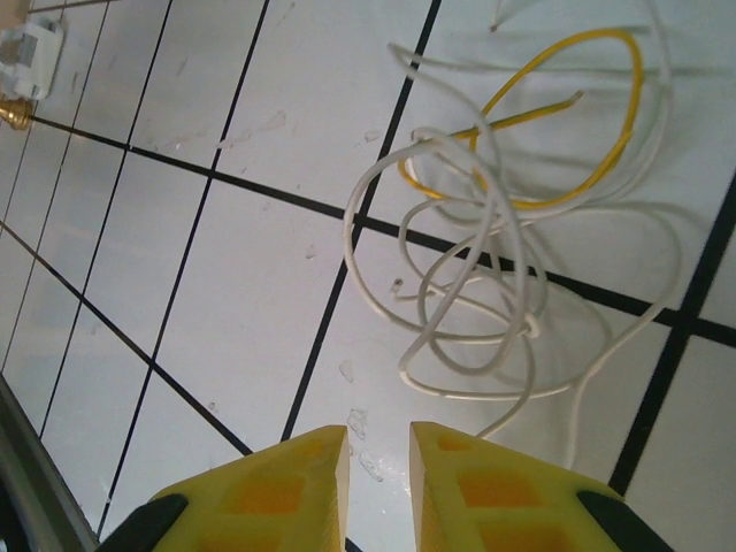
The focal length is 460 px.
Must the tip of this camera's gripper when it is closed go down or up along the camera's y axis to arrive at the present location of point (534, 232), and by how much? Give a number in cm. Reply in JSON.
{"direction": "up", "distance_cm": 4.7}

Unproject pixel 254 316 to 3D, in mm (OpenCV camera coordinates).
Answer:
(-46, 15, 187)

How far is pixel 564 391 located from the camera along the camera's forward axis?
0.113m

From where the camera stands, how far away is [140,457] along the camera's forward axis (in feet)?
0.726

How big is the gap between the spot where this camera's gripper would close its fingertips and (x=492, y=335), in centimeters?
4.9

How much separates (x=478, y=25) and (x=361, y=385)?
0.122 metres

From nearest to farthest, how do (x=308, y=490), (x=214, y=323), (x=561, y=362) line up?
1. (x=308, y=490)
2. (x=561, y=362)
3. (x=214, y=323)

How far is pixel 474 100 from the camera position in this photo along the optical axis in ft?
0.462

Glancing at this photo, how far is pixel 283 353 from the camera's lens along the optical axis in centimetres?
17.4

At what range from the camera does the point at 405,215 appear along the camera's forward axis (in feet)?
0.485

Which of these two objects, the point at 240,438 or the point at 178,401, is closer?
the point at 240,438

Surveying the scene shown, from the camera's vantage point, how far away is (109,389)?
0.249 meters

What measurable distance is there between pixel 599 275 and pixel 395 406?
70mm

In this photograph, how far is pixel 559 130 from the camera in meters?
0.123

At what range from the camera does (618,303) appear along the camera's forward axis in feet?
0.358

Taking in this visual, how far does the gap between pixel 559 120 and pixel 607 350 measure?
63mm

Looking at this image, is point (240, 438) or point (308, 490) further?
point (240, 438)

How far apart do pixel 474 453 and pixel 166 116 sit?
0.836ft

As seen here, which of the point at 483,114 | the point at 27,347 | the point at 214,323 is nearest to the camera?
the point at 483,114

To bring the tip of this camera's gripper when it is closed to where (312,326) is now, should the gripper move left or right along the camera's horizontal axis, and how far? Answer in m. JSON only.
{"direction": "left", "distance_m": 0.022}

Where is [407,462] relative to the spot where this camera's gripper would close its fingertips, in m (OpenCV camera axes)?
(0.010, 0.020, 0.042)

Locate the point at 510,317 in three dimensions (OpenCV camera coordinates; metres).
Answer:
(0.039, 0.010, 0.124)

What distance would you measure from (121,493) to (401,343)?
7.13 inches

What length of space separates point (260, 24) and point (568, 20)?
0.148 meters

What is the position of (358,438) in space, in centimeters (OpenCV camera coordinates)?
(-0.3, 5.1, 14.7)

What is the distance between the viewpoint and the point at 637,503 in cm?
10.1

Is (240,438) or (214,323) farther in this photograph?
(214,323)
